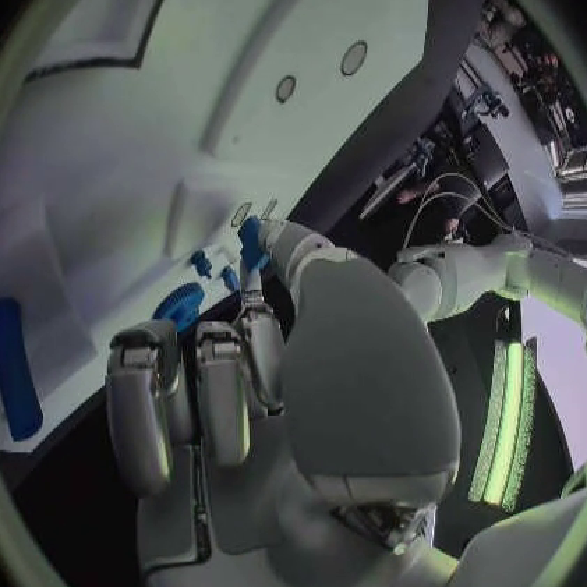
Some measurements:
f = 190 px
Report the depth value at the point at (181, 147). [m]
~0.068 m

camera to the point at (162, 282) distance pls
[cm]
~13.3 cm

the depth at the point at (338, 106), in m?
~0.112 m

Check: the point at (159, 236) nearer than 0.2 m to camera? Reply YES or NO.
YES

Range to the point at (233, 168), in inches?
~3.9 in

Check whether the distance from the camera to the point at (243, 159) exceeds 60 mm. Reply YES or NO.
YES

